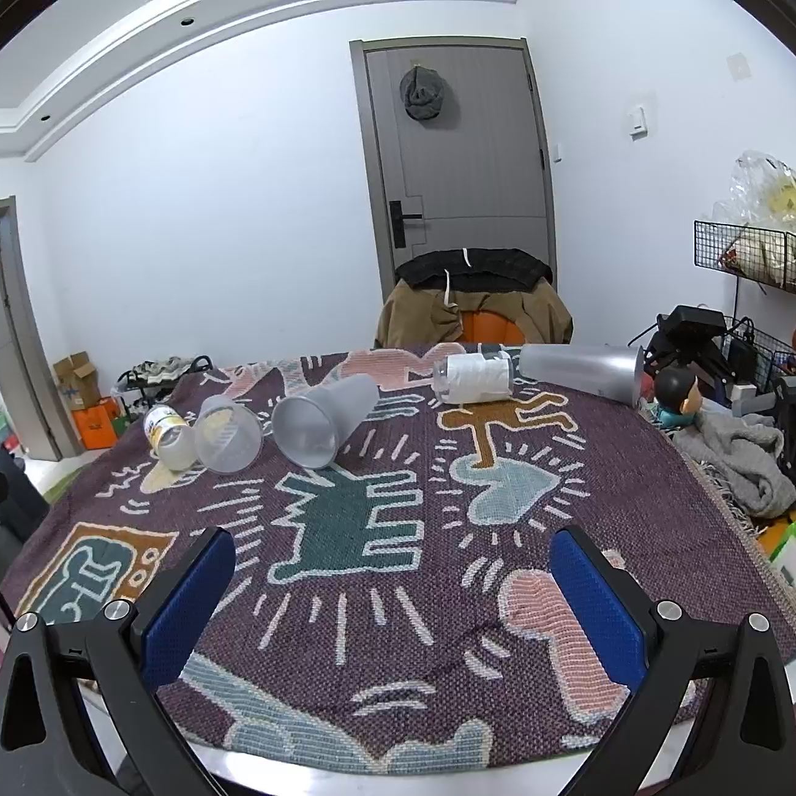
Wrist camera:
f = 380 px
**Thinking about the larger cup @ (324, 420), would the coat need to go farther away from the camera or closer to the camera to end up in the same spot?
[A] closer
[B] farther**
[A] closer

**The white-labelled bottle: which way does the larger cup @ (324, 420) have to move to get there, right or left?
[A] right
[B] left**
[A] right

**If the robot picked up the tall frosted cup @ (581, 371), which horizontal direction would it need to carry it to reach the smaller cup @ (229, 438)?
[A] left
[B] right**
[A] left

**In the photo, is the coat further right or further left than the smaller cup @ (229, 438)?
[A] left
[B] right**
[B] right

**is the white-labelled bottle too wide for a gripper opening of 5 centimetres?
[A] Yes
[B] No**
[A] Yes

